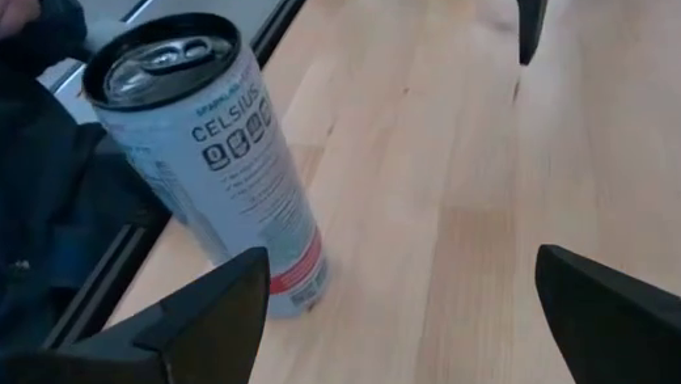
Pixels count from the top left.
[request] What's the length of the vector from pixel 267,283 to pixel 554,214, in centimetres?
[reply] 21.9
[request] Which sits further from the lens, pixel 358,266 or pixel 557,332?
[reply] pixel 358,266
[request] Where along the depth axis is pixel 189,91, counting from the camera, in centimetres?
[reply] 13.3
